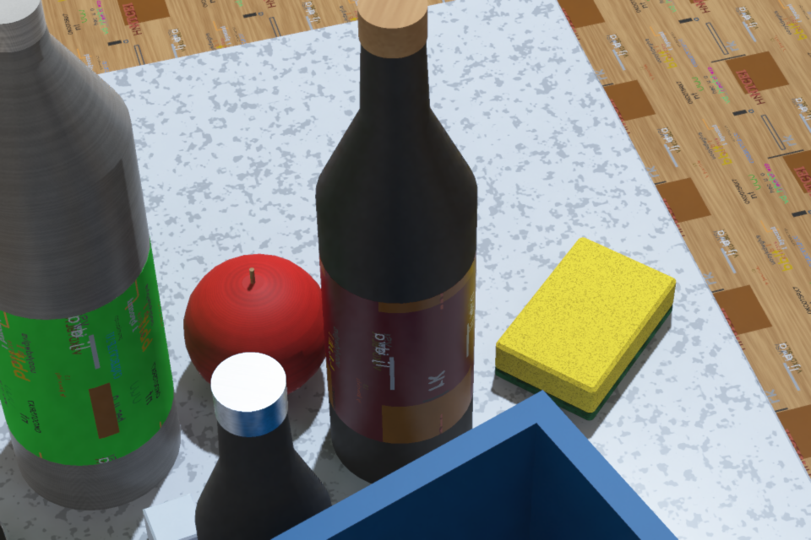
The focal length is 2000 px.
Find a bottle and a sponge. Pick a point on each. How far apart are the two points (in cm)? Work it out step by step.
Bottle: pixel (396, 259), depth ≈ 91.0 cm
Sponge: pixel (585, 327), depth ≈ 108.1 cm
Gap in the image plane ≈ 10.8 cm
Depth gap = 108.1 − 91.0 = 17.1 cm
Total distance = √(gap in the image plane² + depth gap²) = √(10.8² + 17.1²) = 20.2 cm
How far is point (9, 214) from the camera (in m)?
0.870
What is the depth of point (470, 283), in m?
0.958
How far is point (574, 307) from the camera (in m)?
1.091
